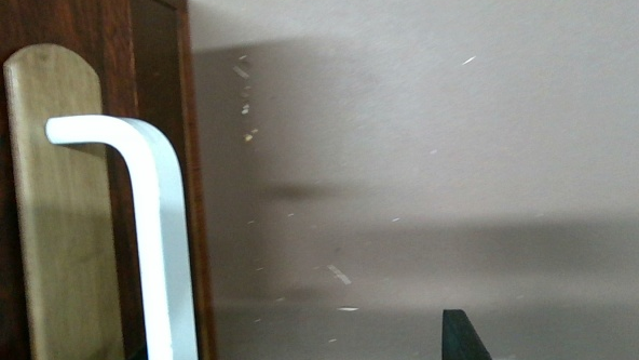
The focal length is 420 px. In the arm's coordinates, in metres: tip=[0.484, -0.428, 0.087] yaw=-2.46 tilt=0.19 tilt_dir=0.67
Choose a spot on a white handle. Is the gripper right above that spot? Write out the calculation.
White handle: at (147, 150)
Spot straight below the gripper: (362, 252)
Offset right in the picture ≈ -0.032 m
Offset up in the picture ≈ 0.071 m
Picture right, in the arm's axes = (cos(yaw), sin(yaw)) = (cos(-2.46), sin(-2.46)) = (-0.777, -0.630)
Picture up, in the arm's axes = (-sin(yaw), cos(yaw)) = (0.630, -0.777)
Move = offset right × picture right + offset up × picture up = -0.032 × (-0.777, -0.630) + 0.071 × (0.630, -0.777) = (0.070, -0.035) m
Target = tip + move = (0.484, -0.428) + (0.070, -0.035) = (0.554, -0.463) m
Length of the move = √(0.070² + (-0.035)²) = 0.078 m
Lined up (within 0.02 m)? 0.078 ≥ 0.02, so no
